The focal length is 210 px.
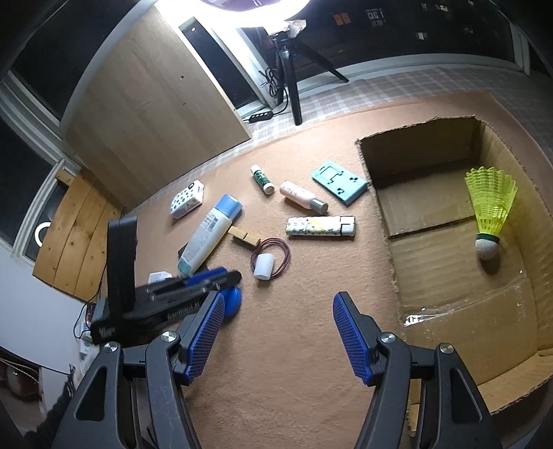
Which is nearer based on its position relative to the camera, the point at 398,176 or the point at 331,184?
the point at 398,176

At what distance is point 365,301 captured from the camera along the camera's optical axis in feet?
0.60

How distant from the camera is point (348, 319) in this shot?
0.296ft

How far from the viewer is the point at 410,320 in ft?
0.49

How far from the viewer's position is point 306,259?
0.762 ft

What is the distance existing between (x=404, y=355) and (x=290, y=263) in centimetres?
18.2

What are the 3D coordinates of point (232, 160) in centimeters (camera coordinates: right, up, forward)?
(-9.1, 16.2, 40.4)

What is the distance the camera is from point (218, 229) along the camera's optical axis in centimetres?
29.6

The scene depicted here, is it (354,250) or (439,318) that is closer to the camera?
(439,318)

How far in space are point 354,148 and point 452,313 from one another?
0.24m

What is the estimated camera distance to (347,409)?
14.0 centimetres

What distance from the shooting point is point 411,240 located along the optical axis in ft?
0.59

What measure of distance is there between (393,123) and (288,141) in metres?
0.18

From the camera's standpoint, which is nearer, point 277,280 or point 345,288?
point 345,288

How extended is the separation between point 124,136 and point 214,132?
0.884 feet

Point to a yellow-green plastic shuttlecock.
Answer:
[491, 203]

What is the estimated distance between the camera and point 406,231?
0.601ft

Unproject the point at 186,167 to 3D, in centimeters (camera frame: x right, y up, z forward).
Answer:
(-23.2, 18.6, 49.1)
